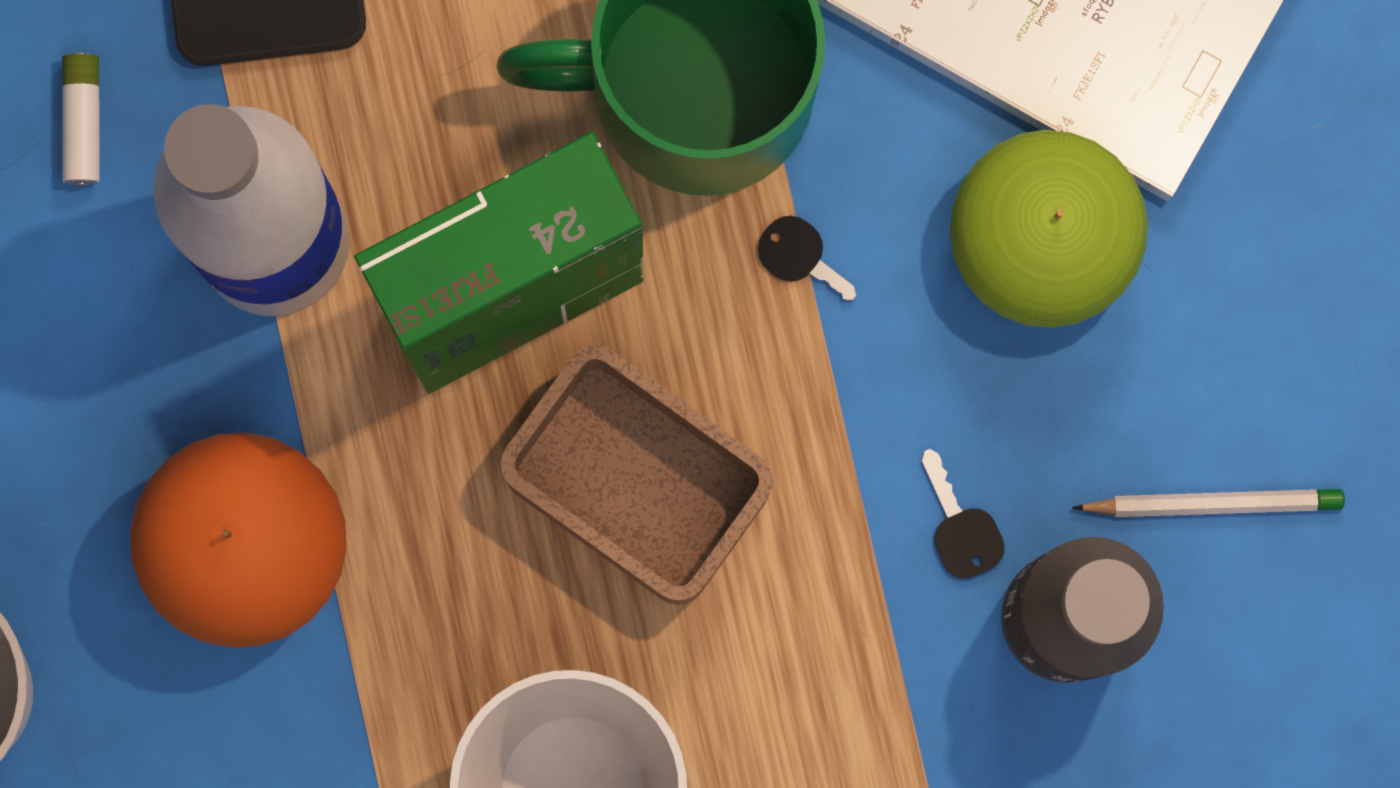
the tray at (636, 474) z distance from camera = 5.2 feet.
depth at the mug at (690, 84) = 5.2 feet.
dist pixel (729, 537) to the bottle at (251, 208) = 0.8 feet.
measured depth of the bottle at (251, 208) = 4.6 feet.
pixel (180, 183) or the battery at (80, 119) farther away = The battery at (80, 119).
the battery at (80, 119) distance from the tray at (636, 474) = 0.8 feet.
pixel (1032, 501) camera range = 5.2 feet.
